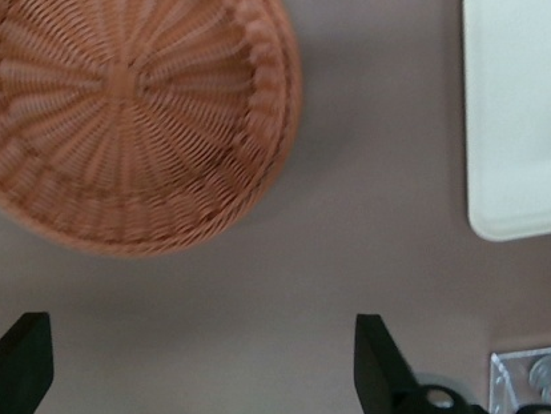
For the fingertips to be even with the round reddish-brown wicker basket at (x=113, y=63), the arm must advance 0.294 metres.
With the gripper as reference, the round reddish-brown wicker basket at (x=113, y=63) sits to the left.
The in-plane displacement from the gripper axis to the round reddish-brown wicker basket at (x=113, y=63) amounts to 0.099 metres to the left and 0.084 metres up.
